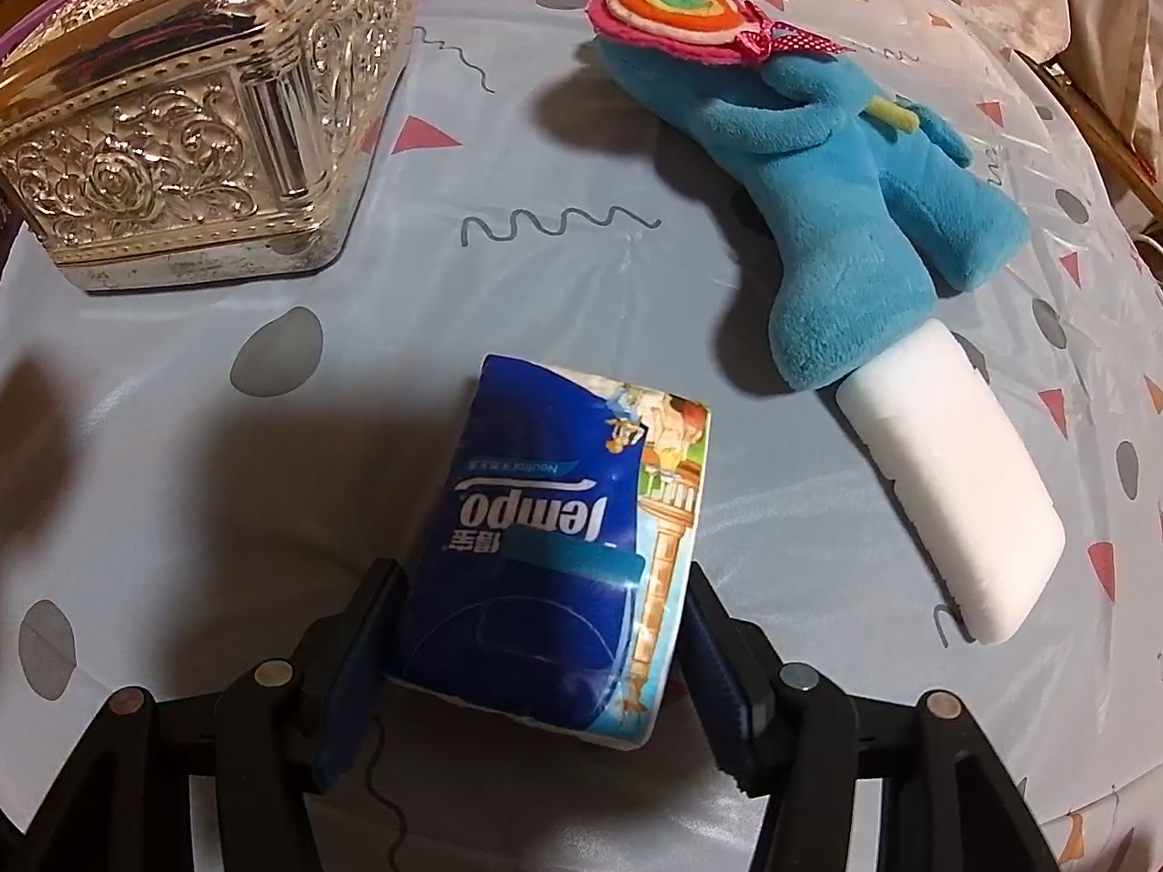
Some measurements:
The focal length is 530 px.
Operator: If you stood facing the lens, would the blue tissue pack at pixel (548, 580) be on your right compared to the plush toy at pixel (850, 175)?
Robot: yes
Operator: Would shoving the white sponge block at pixel (932, 424) rightward bring it closer to the middle of the picture?
Robot: no
Operator: Turning the picture a quarter turn counterclockwise, is the plush toy at pixel (850, 175) then above or below the blue tissue pack at pixel (548, 580)?
Robot: above
